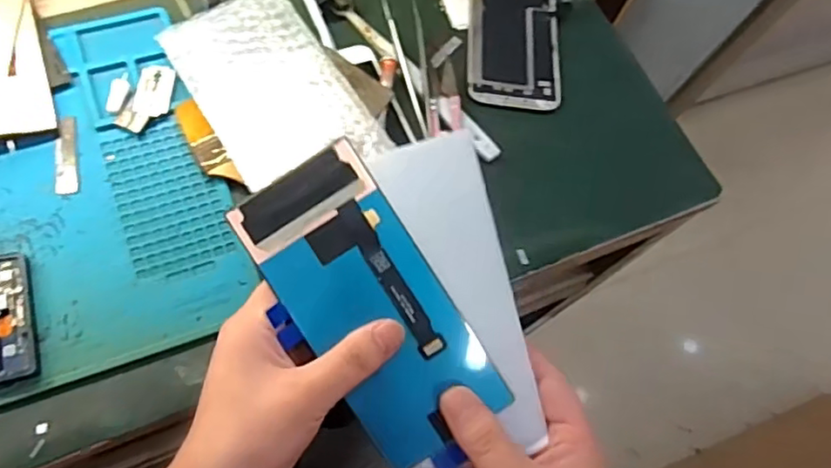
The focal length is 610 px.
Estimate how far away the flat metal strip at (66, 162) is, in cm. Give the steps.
Opposite edges: (66, 117), (66, 196)
True size: about 5.2 cm
Size in the image = 196 - 117 = 79 px
Depth = focal length * true size / size in the image = 610 * 5.2 / 79 = 40.2 cm
